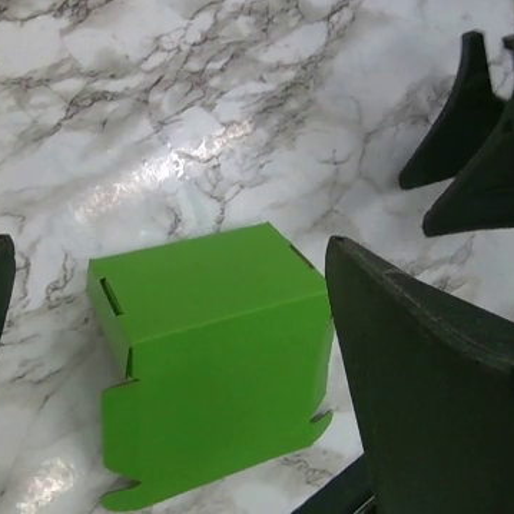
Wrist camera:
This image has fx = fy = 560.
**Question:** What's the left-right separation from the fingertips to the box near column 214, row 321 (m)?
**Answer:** right: 0.018

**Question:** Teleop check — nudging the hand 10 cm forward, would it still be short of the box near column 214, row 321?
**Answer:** Nope

